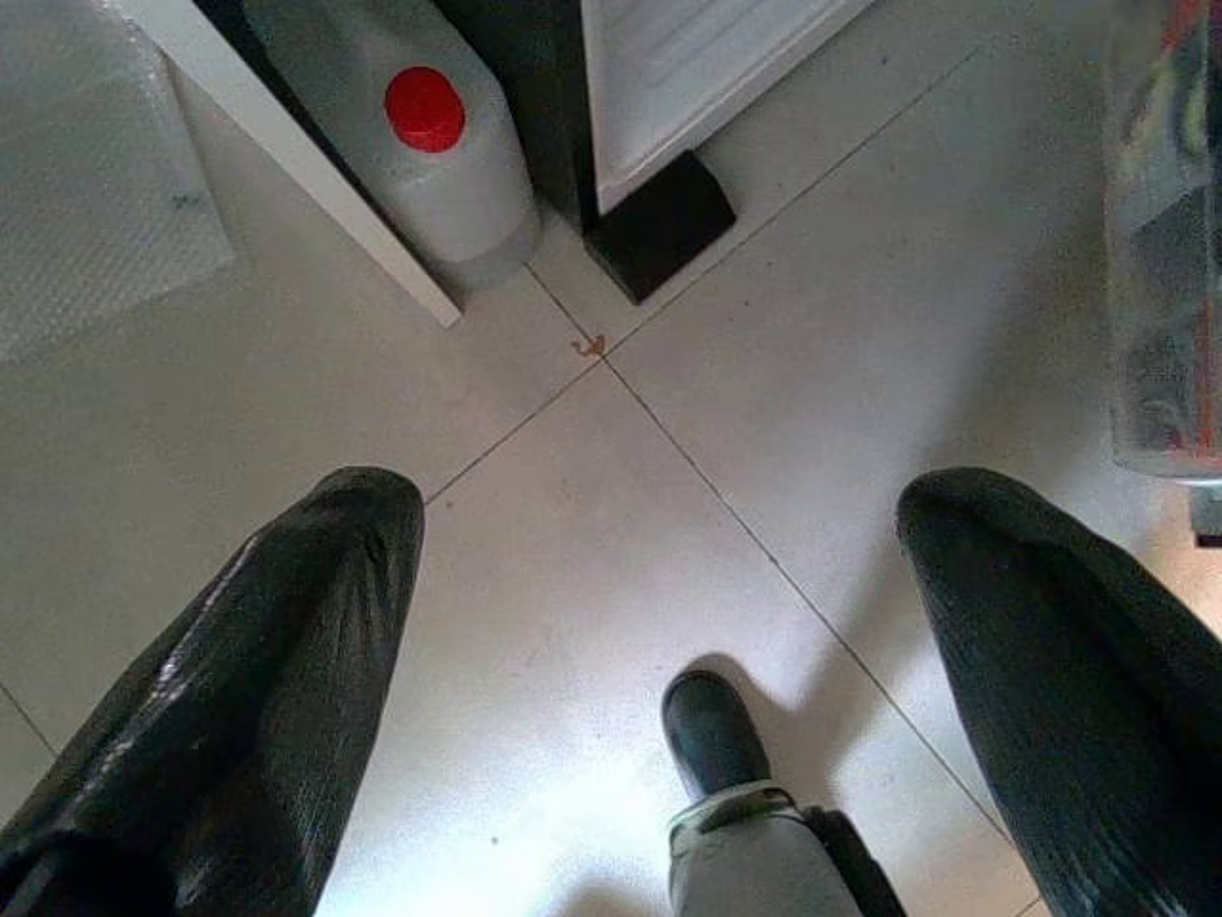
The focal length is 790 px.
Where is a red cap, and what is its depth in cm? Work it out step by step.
Location: (430, 134)
Endpoints: (391, 127), (458, 94)
Apparent size = √((458 - 391)² + (127 - 94)²) = 75 px
True size ≈ 4.3 cm
Depth = focal length × true size / apparent size = 790 × 4.3 / 75 = 45.3 cm
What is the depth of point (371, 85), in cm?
44.4
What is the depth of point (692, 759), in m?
0.607
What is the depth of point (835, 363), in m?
0.657
